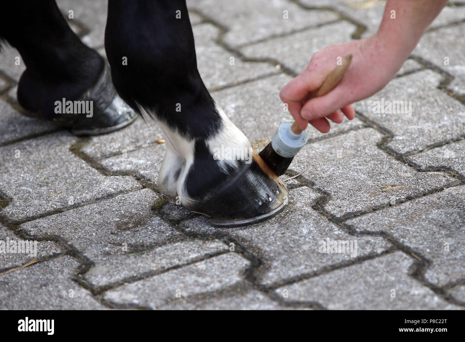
Question: What's the physical length of the paintbrush at <292, 131>? (in m)
Answer: 0.152 m, roughly.

Question: What's the physical length of the grey paving stone at <294, 241>? (in m)
Answer: 0.228 m, roughly.

